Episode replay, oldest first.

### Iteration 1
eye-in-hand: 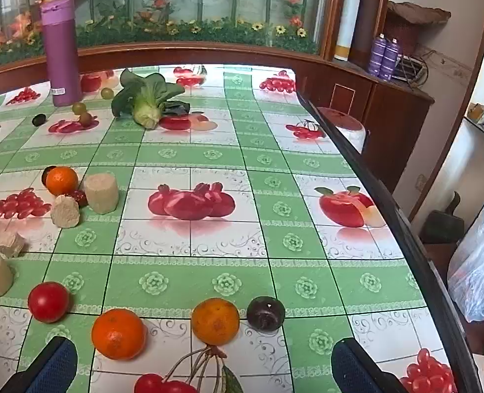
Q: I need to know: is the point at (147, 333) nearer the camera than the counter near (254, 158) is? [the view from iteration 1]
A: Yep

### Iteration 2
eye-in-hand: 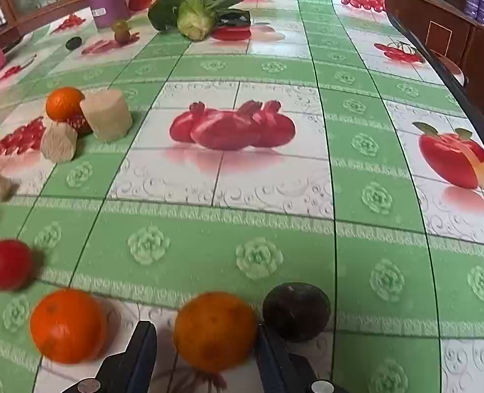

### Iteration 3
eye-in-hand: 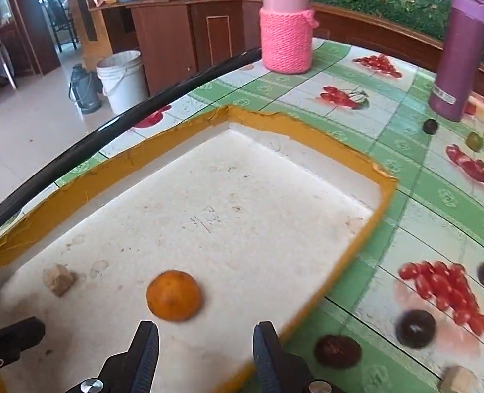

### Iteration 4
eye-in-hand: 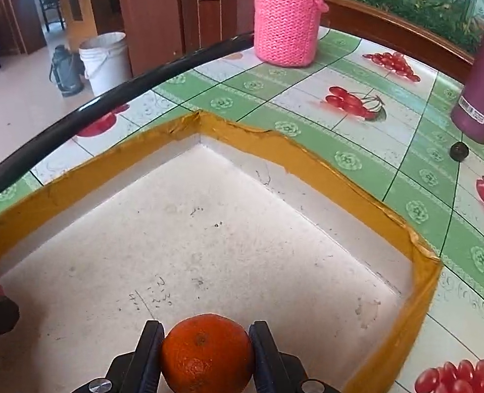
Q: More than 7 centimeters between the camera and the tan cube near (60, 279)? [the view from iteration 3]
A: Yep
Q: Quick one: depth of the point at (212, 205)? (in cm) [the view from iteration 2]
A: 16.7 centimeters
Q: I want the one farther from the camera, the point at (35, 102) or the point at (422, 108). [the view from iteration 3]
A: The point at (35, 102)
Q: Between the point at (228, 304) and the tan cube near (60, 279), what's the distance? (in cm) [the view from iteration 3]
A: 11.9 centimeters
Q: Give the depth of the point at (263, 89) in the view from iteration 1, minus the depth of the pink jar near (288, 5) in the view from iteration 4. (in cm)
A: 33.7 centimeters
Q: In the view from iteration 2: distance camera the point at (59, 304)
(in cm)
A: 10.1 centimeters
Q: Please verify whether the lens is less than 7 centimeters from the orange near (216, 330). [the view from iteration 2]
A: Nope
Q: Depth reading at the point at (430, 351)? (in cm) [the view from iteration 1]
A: 20.1 centimeters
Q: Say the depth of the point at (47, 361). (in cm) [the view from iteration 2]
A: 10.8 centimeters
